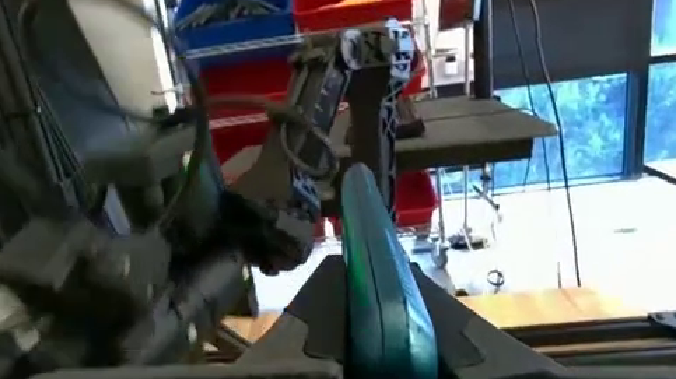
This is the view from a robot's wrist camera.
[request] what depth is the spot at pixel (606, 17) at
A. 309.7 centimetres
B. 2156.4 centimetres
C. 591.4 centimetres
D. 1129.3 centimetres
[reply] A. 309.7 centimetres
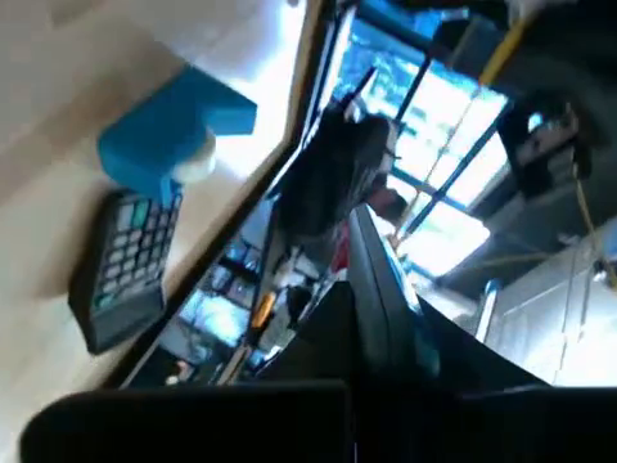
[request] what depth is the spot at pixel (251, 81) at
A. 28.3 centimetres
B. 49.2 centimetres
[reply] B. 49.2 centimetres
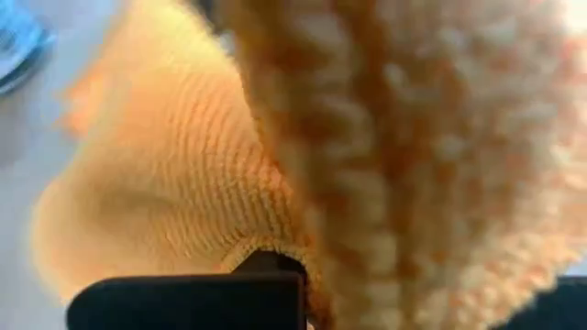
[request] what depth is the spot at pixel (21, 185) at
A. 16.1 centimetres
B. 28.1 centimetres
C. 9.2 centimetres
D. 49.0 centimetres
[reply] A. 16.1 centimetres
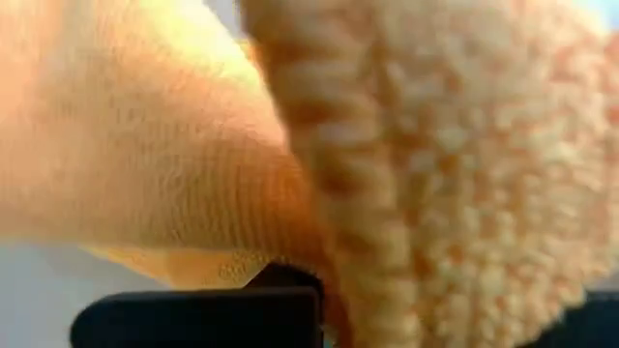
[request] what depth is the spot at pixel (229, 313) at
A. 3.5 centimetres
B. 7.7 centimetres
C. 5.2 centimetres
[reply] A. 3.5 centimetres
